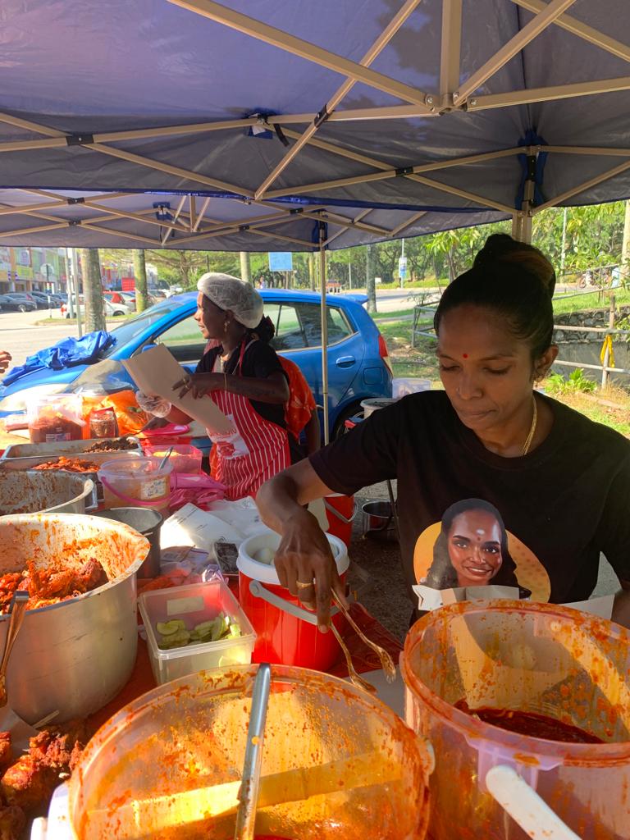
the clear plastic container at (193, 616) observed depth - 1.5 m
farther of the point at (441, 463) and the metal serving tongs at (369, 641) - the point at (441, 463)
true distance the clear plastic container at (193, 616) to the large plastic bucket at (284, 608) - 0.3 m
